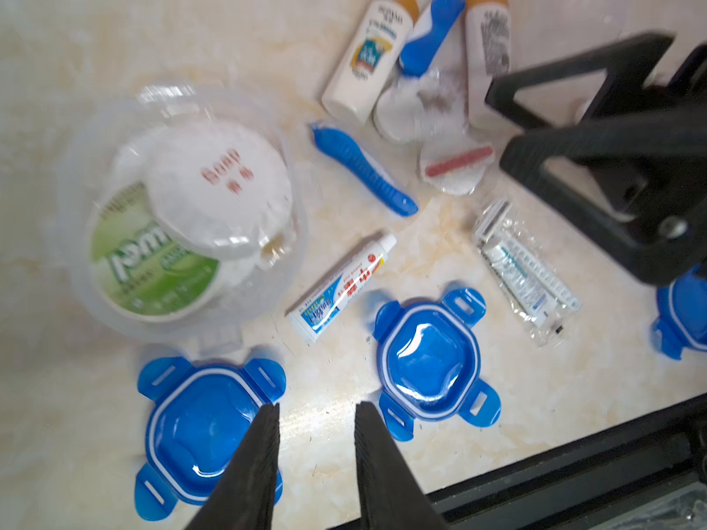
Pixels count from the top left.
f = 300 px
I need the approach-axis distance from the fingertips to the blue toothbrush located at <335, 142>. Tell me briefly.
Roughly 7.5 in ahead of the tips.

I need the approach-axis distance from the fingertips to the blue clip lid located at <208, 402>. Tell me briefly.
Roughly 3.4 in ahead of the tips.

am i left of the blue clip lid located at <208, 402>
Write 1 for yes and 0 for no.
0

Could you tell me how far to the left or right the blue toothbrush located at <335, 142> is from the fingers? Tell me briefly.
Estimate: 0.7 in to the right.

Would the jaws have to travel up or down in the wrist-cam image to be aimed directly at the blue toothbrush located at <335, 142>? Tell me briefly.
Looks like up.

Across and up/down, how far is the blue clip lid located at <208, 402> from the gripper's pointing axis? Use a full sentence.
The gripper should go 3.0 in to the left and 3.9 in down.

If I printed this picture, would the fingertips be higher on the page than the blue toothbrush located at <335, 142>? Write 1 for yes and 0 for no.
0.

